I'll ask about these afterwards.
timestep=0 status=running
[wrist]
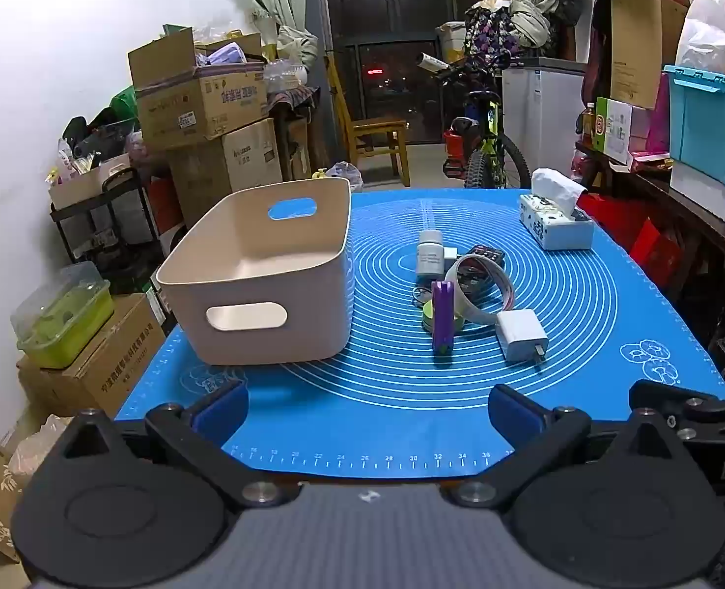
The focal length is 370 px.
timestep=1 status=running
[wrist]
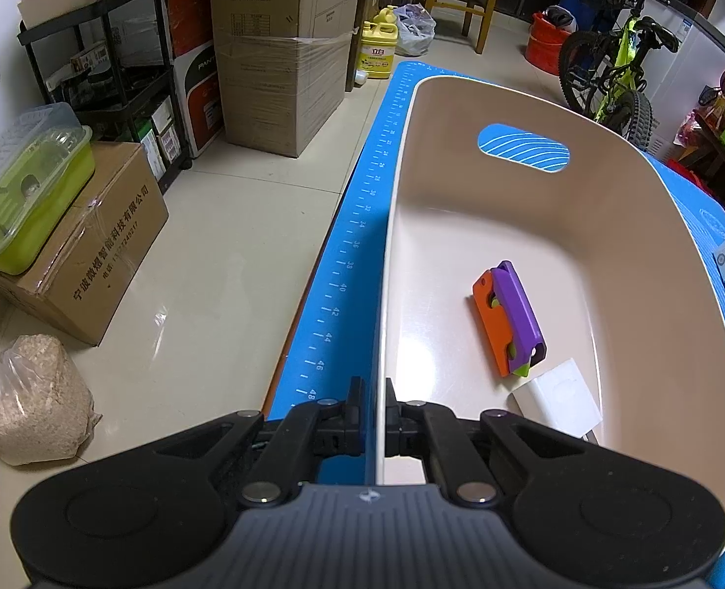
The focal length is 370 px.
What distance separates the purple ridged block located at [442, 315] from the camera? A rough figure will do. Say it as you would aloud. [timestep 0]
Fourteen inches
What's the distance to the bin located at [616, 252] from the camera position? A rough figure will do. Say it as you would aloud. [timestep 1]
Ten inches
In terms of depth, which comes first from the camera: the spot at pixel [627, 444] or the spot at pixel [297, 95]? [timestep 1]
The spot at pixel [627, 444]
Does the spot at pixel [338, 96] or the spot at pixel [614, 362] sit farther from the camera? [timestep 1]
The spot at pixel [338, 96]
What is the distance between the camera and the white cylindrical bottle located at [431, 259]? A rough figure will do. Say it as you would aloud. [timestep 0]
Eighteen inches
